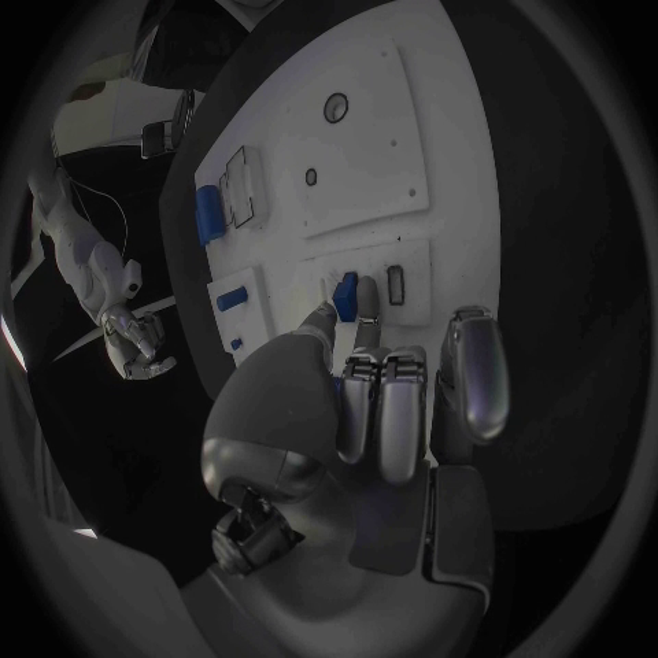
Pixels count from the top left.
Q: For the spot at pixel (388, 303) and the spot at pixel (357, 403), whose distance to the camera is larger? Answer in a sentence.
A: The spot at pixel (388, 303) is deeper.
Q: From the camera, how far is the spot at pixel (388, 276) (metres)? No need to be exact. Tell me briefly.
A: Around 0.13 m.
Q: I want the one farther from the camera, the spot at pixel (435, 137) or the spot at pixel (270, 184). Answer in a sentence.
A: The more distant is the spot at pixel (270, 184).
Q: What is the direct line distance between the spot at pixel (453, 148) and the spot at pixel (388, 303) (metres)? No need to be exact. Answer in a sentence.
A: That's roughly 0.10 m.
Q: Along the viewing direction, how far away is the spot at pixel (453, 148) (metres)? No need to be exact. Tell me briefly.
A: 0.08 m from the camera.
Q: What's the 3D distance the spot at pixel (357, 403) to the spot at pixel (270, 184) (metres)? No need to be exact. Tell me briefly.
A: Somewhere around 0.19 m.
